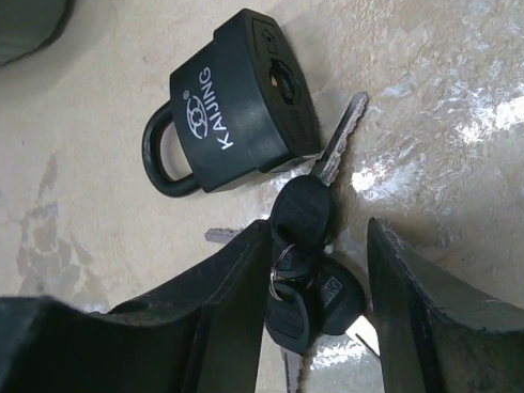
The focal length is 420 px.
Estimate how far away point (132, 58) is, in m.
0.213
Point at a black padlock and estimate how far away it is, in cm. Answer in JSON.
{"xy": [241, 111], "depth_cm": 14.4}
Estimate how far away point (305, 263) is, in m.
0.155
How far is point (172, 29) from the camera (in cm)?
19.8
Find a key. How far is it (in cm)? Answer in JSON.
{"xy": [293, 321], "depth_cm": 15.8}
